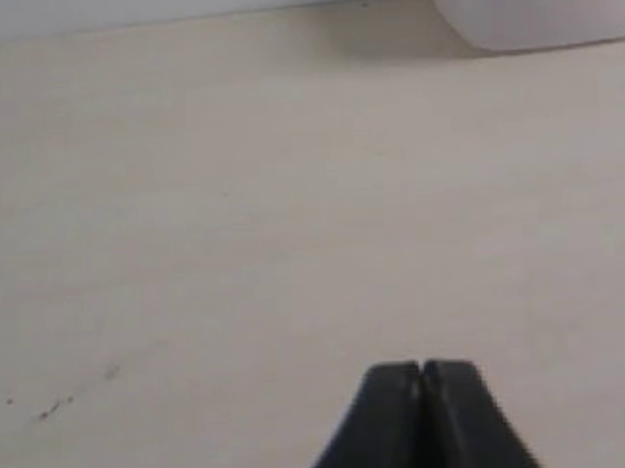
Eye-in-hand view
(1) When you look at this picture and think about how far things are from the camera, which would you say is nearer, point (335,106) or point (239,337)?
Solution: Point (239,337)
(2) Point (322,373) closer than point (48,39)?
Solution: Yes
(3) Point (383,308): more than 200 millimetres from the lens or not?
Solution: Yes
(4) What's nearer the camera in this picture, point (106,337) or point (417,0)?
Solution: Point (106,337)
(5) how far between point (383,308) and point (48,39)
A rough figure will do.
Solution: 358 millimetres
